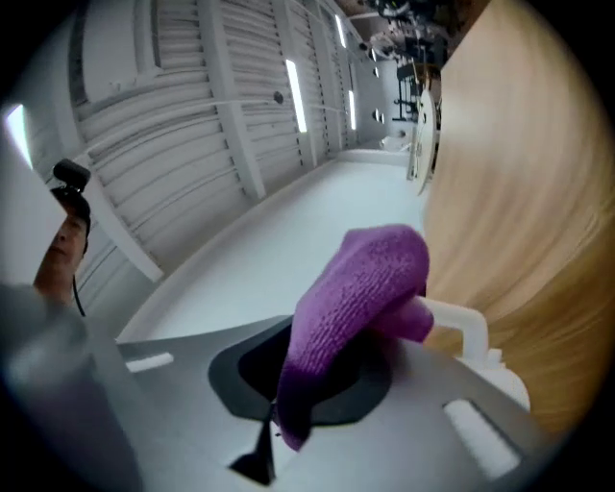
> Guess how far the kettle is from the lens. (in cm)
I can't tell, because I don't see any kettle.
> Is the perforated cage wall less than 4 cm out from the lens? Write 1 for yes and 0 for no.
The camera can't see the perforated cage wall from here.
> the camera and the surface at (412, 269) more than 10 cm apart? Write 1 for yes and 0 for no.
0
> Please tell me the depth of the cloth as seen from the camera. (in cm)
7.1 cm
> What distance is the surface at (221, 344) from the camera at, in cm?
5.9 cm
